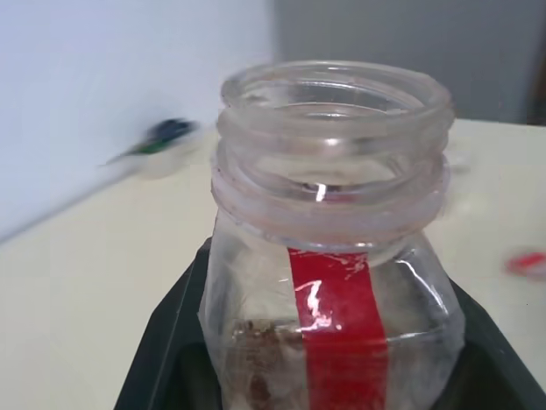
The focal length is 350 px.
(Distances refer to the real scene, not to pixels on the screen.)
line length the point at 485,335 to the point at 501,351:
0.3cm.
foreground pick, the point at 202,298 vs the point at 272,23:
The point at 202,298.
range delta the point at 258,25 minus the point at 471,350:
73.8cm.
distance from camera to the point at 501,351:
6.1cm.
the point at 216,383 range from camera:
6.4cm.
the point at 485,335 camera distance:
6.3cm.
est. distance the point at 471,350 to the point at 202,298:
5.2cm.
